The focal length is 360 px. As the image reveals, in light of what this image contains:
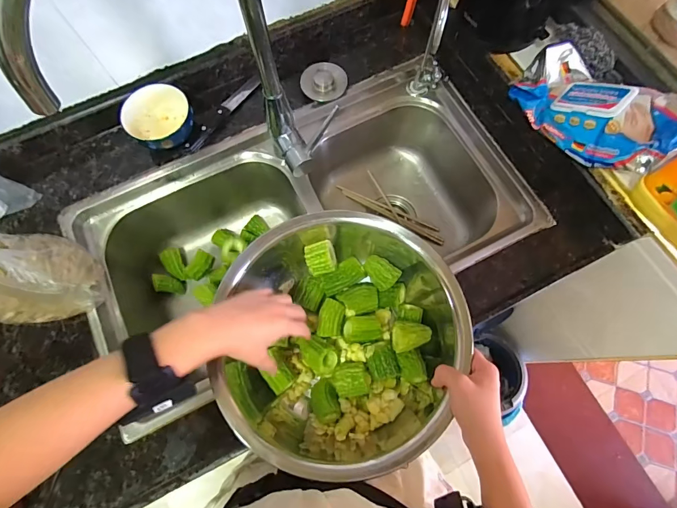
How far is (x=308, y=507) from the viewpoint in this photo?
1.046 ft

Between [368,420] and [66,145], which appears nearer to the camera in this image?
[368,420]

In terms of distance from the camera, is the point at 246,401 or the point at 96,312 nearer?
the point at 246,401

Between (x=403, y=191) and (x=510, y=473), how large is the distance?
0.570 meters

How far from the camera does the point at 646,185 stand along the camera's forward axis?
49.2 cm

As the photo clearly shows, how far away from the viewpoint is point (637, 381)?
1.316 m

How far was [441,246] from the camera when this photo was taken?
749 mm

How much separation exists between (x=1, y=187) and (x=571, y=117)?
34.87 inches

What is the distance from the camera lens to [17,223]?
579 mm

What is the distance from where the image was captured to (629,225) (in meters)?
0.533

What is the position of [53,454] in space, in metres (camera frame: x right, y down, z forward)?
(-0.202, 0.142, 0.256)

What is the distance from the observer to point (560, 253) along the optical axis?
0.569 metres

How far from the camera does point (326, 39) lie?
2.240 ft

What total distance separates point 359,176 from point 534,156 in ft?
1.110

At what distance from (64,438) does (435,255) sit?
1.321 feet

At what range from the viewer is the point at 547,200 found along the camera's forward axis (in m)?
0.604

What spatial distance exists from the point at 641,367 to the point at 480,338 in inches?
29.38

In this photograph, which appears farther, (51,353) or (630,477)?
(630,477)

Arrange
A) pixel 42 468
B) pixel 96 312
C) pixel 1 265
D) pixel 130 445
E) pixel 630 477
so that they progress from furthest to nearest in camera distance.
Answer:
pixel 630 477 → pixel 96 312 → pixel 130 445 → pixel 1 265 → pixel 42 468

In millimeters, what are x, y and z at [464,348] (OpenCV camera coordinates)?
(150, 113, 429)

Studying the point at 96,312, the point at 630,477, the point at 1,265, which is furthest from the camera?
the point at 630,477

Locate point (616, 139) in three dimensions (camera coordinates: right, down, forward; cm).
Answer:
(38.8, -16.0, 50.3)

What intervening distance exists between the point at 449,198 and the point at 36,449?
0.730 m
